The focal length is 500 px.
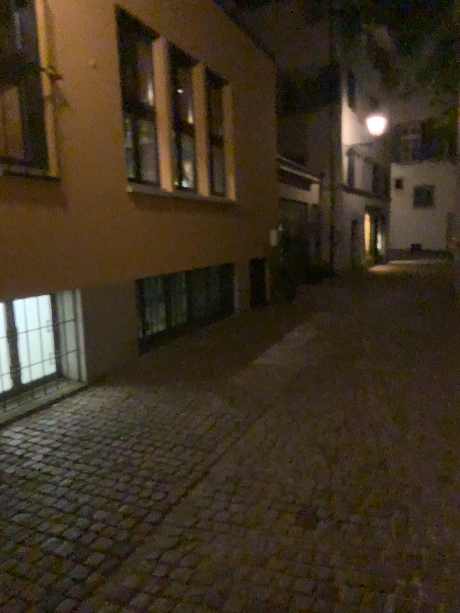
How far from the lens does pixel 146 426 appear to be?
161 inches

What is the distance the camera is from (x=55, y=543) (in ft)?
8.57

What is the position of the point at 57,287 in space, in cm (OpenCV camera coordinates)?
(-164, -12, 480)

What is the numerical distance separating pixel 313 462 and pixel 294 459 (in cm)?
13

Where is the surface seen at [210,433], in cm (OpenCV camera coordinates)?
(-14, 105, 394)

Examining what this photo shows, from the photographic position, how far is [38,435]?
392 cm

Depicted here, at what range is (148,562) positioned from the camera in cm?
245

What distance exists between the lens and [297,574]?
2281mm

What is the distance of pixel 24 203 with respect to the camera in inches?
171

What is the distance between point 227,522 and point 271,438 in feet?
3.75

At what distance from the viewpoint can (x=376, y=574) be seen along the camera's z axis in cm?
224

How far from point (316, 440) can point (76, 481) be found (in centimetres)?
171

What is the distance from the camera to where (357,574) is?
2.25 m

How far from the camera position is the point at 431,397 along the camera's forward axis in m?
4.45

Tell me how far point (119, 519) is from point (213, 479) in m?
0.66

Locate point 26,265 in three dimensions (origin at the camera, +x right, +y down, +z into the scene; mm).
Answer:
(-1785, -300, 4414)
